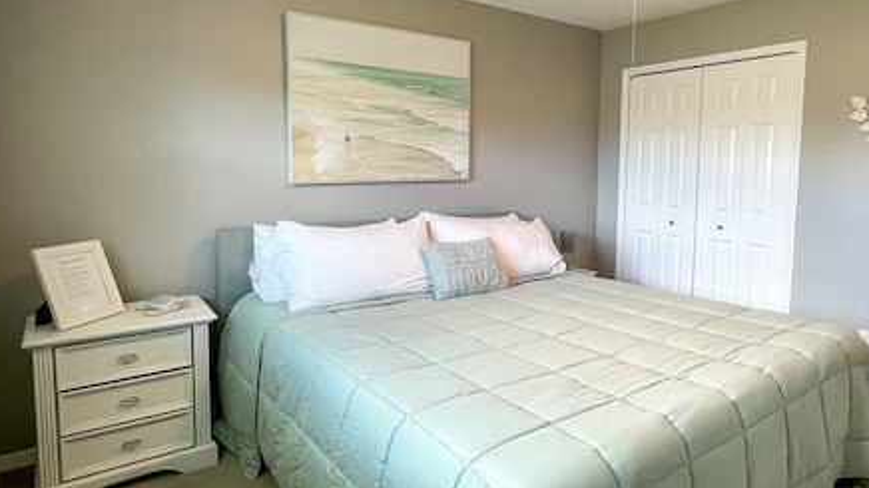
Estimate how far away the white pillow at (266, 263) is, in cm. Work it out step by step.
Opposite edges: (258, 224), (269, 303)
Real span ~ 37.7 cm
Span in pixels = sqrt((269 - 258)**2 + (303 - 224)**2) = 80 px
Focal length ~ 550 px
Depth = focal length * real span / span in pixels = 550 * 37.7 / 80 = 259.2 cm
